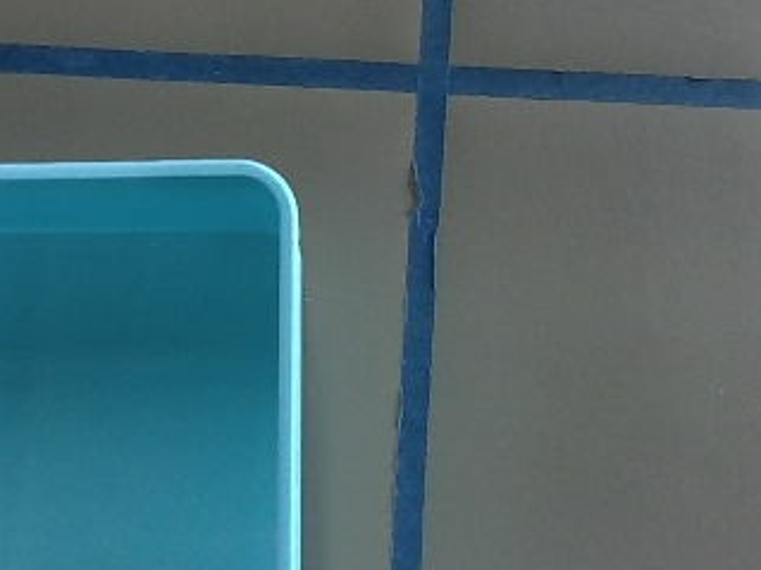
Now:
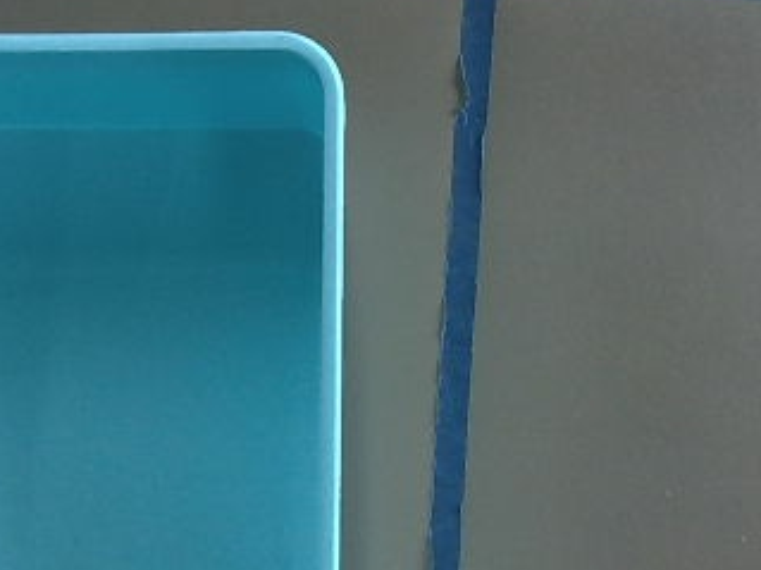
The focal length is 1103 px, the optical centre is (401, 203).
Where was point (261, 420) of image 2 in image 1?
[227, 508]
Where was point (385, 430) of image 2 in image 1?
[345, 516]
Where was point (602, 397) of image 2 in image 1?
[550, 481]
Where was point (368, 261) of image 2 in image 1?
[329, 354]
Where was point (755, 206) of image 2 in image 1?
[690, 299]
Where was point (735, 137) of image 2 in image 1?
[671, 234]
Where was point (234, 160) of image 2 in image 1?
[202, 260]
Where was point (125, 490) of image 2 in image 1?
out of view
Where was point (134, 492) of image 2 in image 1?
out of view
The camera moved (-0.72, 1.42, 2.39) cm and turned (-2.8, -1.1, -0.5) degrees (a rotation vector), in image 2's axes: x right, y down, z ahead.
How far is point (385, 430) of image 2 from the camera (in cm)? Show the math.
Match in image 1: (345, 516)
Lens distortion: small
With the camera's turn undone = (345, 516) rotated by (2.8, 1.1, 0.5) degrees = (364, 458)
Shift in y = 458 - 430 = 28 px
Pixels from centre = 458 - 203 = 255 px
Depth = (focal length * move down - pixels from centre * move ahead) / shift = (1103 * 1.42 - 255 * 2.39) / 28 = (1566.26 - 609.45) / 28 = 956.81 / 28 = 34.2 cm
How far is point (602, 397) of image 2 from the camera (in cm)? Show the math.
Match in image 1: (550, 481)
Lens distortion: small
With the camera's turn undone = (550, 481) rotated by (2.8, 1.1, 0.5) degrees = (568, 426)
Shift in x = 568 - 602 = -34 px
Pixels from centre = 568 - 401 = 167 px
Depth = (focal length * move right - pixels from centre * move ahead) / shift = (1103 * (-0.72) - 167 * 2.39) / (-34) = (-794.16 - 399.13) / (-34) = -1193.29 / (-34) = 35.1 cm
